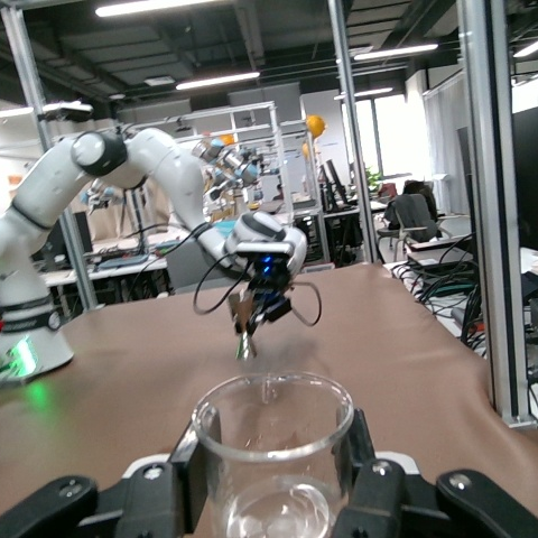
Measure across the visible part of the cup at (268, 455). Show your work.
Physical span ≈ 4.2 cm
Edge pixels: (206, 455), (348, 455)
Span in the image = 348 - 206 = 142 px
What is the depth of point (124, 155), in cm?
102.4
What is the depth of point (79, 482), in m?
0.108
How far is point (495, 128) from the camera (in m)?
0.510
